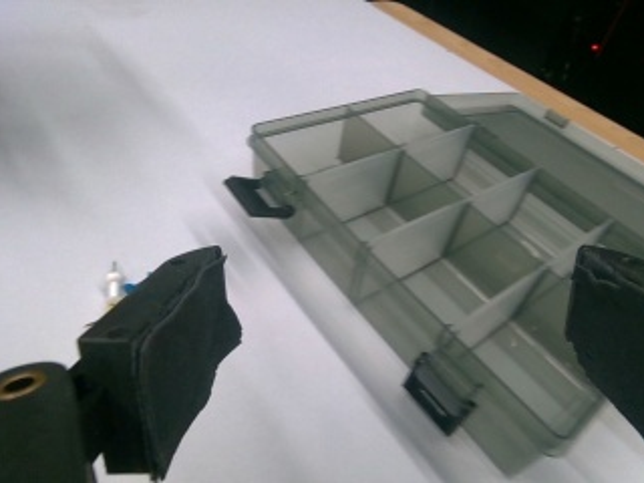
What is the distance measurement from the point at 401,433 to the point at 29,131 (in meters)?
0.273

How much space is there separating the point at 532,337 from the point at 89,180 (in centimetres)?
24.8

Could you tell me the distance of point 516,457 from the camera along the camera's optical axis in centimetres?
14.7

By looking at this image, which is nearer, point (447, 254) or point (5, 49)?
point (447, 254)

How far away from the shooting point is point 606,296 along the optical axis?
7.5cm

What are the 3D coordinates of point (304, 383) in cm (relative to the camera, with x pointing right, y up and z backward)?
(-0.7, -5.8, -17.9)

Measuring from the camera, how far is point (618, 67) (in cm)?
155.3

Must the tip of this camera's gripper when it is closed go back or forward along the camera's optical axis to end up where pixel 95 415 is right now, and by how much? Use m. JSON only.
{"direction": "back", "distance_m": 0.053}

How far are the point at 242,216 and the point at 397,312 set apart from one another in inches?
4.36

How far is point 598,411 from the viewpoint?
13.5cm

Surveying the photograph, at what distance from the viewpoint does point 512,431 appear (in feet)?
0.462

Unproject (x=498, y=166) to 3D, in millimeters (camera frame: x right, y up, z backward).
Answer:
(108, 46, -259)

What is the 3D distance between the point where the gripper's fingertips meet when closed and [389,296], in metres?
0.066

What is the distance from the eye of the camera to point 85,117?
0.294 m

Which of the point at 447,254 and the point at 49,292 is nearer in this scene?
the point at 49,292

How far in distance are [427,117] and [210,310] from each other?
0.249 metres

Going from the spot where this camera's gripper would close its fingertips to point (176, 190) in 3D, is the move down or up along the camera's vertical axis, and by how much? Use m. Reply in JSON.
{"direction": "up", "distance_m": 0.035}

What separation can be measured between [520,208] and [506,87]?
0.207 metres

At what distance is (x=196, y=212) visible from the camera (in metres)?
0.242

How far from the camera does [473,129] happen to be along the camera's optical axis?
0.261 metres

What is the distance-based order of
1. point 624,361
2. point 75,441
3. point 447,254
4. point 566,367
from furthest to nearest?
1. point 447,254
2. point 566,367
3. point 624,361
4. point 75,441

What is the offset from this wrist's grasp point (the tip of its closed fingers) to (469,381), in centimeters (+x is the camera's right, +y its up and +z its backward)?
(3.2, -4.1, -3.3)

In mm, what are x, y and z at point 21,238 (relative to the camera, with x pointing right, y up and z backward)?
(-142, 1, -218)

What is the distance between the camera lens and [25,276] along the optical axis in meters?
0.203

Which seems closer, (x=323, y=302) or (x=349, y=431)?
(x=349, y=431)

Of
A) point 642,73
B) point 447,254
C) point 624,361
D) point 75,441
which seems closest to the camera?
point 75,441

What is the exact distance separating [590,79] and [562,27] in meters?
0.434
